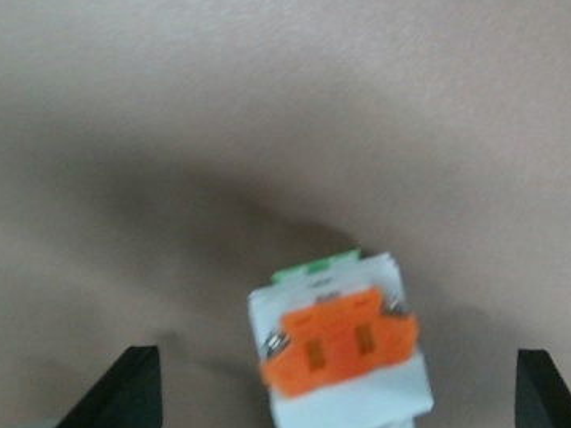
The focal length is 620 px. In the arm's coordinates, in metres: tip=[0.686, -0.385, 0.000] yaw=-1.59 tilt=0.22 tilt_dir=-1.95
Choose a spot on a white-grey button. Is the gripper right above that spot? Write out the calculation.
White-grey button: pixel (342, 373)
Spot straight below the gripper: (340, 364)
Gap right in the image ≈ -0.002 m
Gap up in the image ≈ 0.009 m
Image right, in the arm's axes = (cos(yaw), sin(yaw)) = (cos(-1.59), sin(-1.59)) = (-0.019, -1.000)
Image up, in the arm's axes = (-sin(yaw), cos(yaw)) = (1.000, -0.019)
Move = gap right · image right + gap up · image up = -0.002 · (-0.019, -1.000) + 0.009 · (1.000, -0.019) = (0.009, 0.002) m
New position = tip + move = (0.686, -0.385) + (0.009, 0.002) = (0.695, -0.383) m
Distance to move = √(0.009² + 0.002²) = 0.009 m
Lined up (within 0.02 m)? 0.009 < 0.02, so yes
